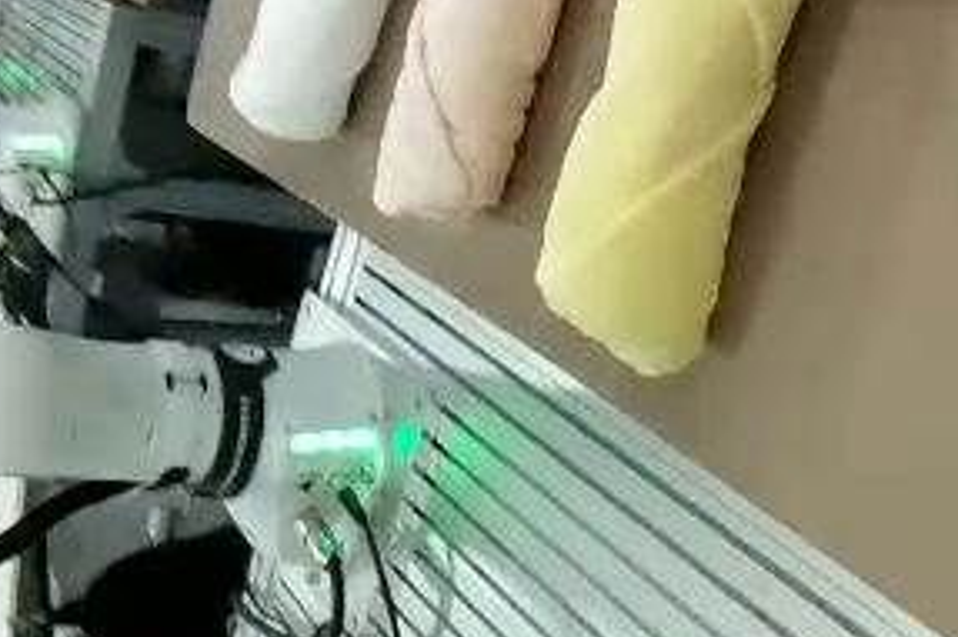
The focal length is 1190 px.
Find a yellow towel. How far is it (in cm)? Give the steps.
Pixel: (689, 101)
Edge pixels: (601, 82), (758, 128)
Apparent size = sqrt((758 - 601)**2 + (128 - 82)**2) = 164 px
Actual size ~ 6.8 cm
Distance = focal length * actual size / apparent size = 1190 * 6.8 / 164 = 49.3 cm
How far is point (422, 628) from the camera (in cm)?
100.5
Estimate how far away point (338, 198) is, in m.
0.815
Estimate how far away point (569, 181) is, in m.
0.499
